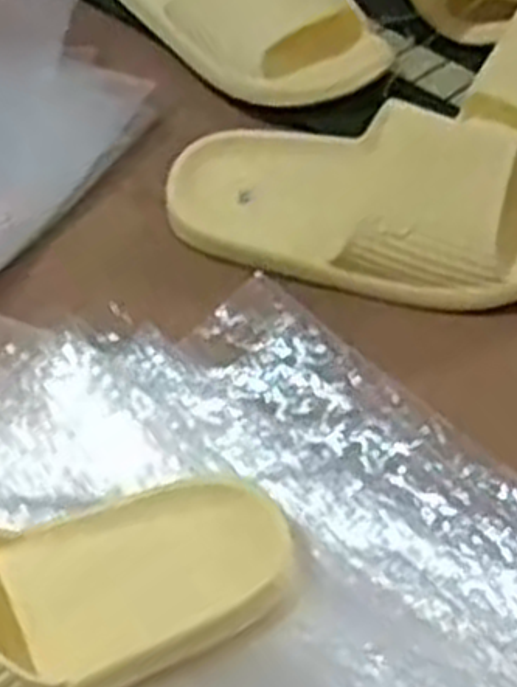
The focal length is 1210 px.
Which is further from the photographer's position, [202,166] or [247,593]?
[202,166]

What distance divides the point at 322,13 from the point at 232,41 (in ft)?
0.211

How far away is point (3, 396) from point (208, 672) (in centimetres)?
17.5

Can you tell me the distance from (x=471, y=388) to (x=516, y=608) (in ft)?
0.676

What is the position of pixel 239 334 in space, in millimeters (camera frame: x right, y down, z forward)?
(-10, -5, 644)

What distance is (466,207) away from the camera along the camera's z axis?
691 millimetres

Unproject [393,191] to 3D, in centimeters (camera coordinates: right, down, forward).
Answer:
(8.0, -8.9, 71.1)

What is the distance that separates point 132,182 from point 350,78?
6.34 inches

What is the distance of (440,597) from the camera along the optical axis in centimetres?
52.9

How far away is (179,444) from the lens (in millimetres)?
593

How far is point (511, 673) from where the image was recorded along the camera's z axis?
0.497 meters

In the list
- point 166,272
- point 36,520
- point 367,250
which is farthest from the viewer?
point 166,272

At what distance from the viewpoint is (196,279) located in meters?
0.762

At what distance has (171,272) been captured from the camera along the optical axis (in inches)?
30.16

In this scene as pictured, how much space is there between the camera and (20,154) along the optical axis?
29.90 inches

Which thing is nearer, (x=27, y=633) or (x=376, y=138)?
(x=27, y=633)

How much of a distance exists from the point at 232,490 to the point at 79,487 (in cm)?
7.8

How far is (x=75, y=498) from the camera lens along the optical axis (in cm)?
58.2

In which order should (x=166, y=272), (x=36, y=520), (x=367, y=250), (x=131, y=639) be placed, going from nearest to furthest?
1. (x=131, y=639)
2. (x=36, y=520)
3. (x=367, y=250)
4. (x=166, y=272)

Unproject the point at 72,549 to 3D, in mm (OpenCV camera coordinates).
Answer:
(-81, 91, 538)

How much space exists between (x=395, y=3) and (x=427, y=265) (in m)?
0.321

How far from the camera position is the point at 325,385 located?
0.605 m
